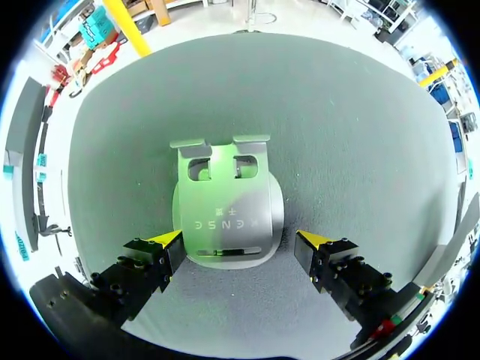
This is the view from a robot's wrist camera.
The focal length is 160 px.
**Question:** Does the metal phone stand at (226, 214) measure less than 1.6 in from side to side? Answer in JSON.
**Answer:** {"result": false}

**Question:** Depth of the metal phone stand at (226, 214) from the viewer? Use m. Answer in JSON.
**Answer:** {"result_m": 0.095}

